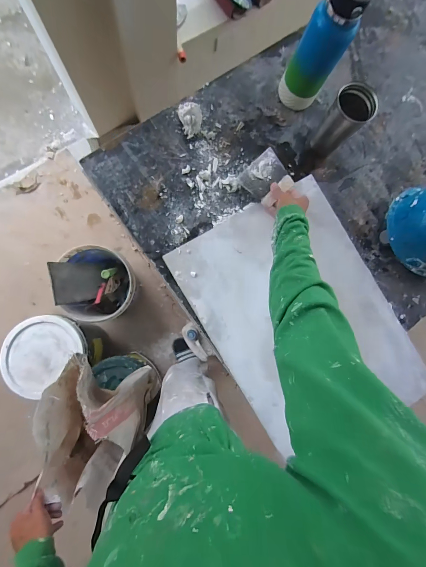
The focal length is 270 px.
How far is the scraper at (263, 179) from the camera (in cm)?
61.8
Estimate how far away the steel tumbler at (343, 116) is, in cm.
61.8
